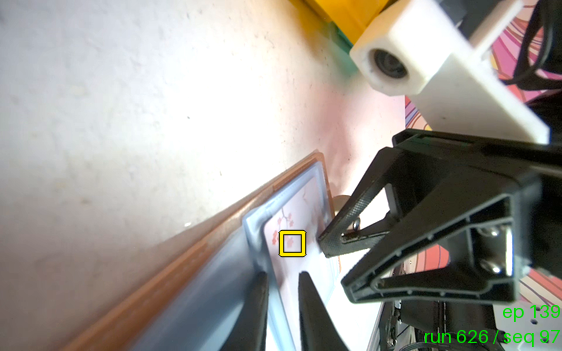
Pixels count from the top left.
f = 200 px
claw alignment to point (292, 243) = Right by 0.2 inches / up by 0.0 inches
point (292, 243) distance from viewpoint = 4.6 inches
